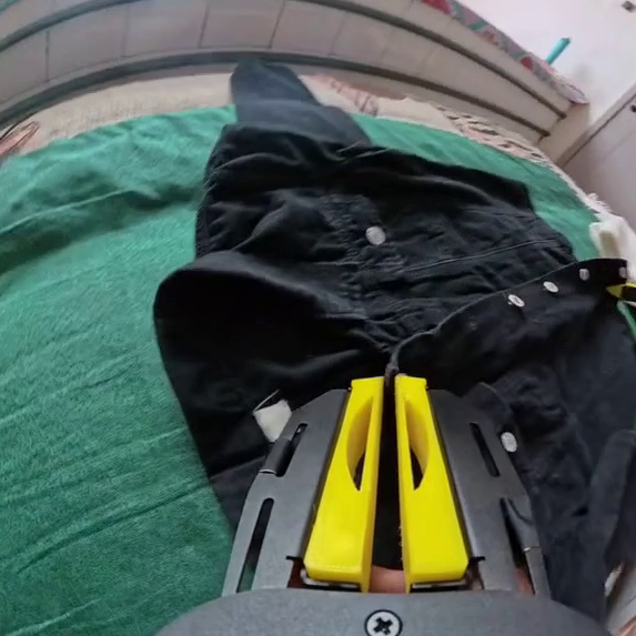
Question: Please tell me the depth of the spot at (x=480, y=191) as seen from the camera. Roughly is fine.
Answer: Approximately 0.45m.

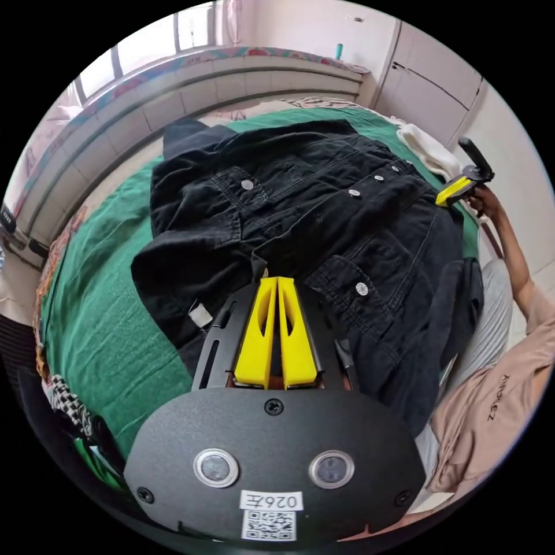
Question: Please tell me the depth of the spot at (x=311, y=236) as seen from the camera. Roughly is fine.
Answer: Approximately 0.21m.

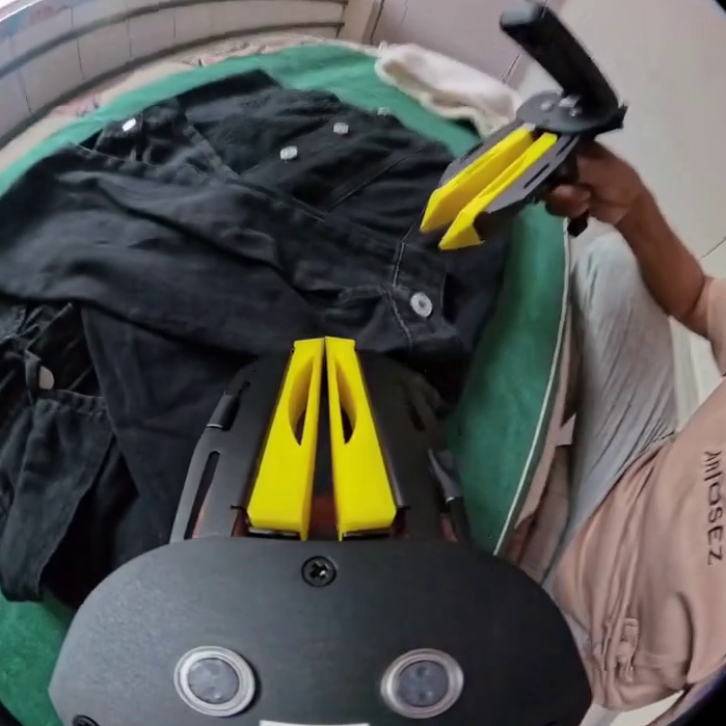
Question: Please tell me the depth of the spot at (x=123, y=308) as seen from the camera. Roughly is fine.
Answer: Approximately 0.16m.

